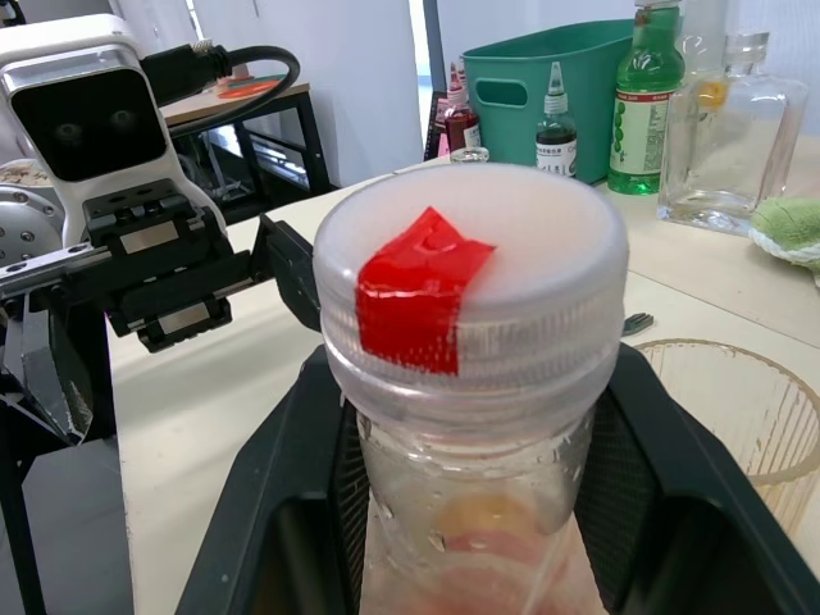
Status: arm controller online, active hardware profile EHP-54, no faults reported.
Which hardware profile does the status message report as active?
EHP-54
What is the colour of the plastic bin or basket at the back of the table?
The plastic bin at the back of the table is green.
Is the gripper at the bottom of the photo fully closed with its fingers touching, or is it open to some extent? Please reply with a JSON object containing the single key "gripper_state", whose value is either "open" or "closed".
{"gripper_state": "open"}
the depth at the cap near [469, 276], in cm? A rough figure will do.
6
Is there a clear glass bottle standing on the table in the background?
Yes, a clear glass bottle is standing on the table in the background.
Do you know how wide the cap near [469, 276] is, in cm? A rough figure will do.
4
